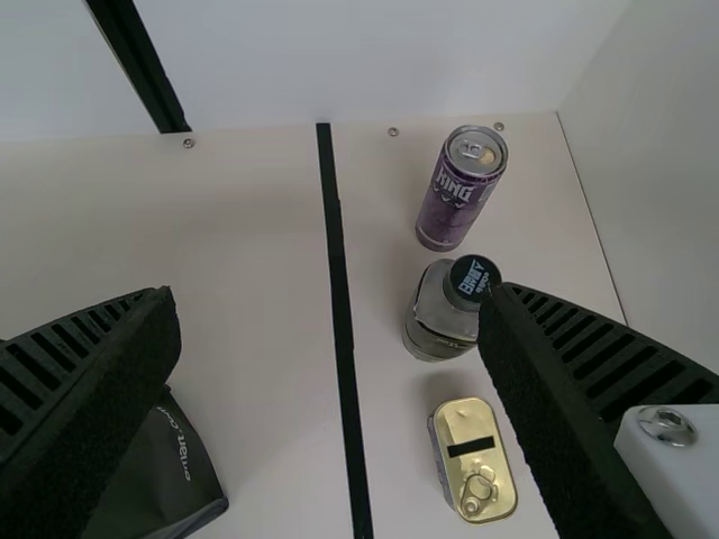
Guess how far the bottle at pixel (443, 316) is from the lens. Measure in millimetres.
Close to 340 millimetres.
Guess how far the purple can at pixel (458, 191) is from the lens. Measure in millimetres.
Close to 387 millimetres.
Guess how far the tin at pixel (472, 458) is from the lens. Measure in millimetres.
Close to 381 millimetres.
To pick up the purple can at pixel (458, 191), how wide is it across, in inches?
2.1 inches or so.
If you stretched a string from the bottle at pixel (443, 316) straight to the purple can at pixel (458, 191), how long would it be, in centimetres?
Just about 11.6 centimetres.
